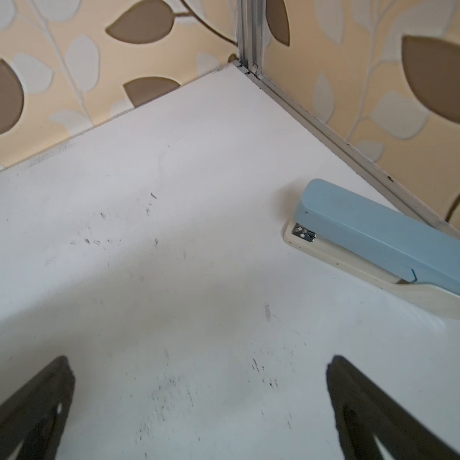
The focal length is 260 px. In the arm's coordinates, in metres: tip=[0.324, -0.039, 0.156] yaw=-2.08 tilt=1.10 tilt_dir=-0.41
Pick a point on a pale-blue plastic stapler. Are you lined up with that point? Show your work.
Pale-blue plastic stapler: at (389, 246)
Going straight down, the gripper lands at: (234, 400)
Offset right in the picture ≈ 0.131 m
Offset up in the picture ≈ 0.089 m
Picture right, in the arm's axes = (cos(yaw), sin(yaw)) = (cos(-2.08), sin(-2.08)) = (-0.487, -0.873)
Picture up, in the arm's axes = (-sin(yaw), cos(yaw)) = (0.873, -0.487)
Move = offset right * picture right + offset up * picture up = 0.131 * (-0.487, -0.873) + 0.089 * (0.873, -0.487) = (0.014, -0.158) m
Goal = tip + move = (0.324, -0.039) + (0.014, -0.158) = (0.338, -0.197) m
Distance to move = sqrt(0.014^2 + (-0.158)^2) = 0.159 m
Lined up (within 0.02 m)? 0.159 >= 0.02, so no
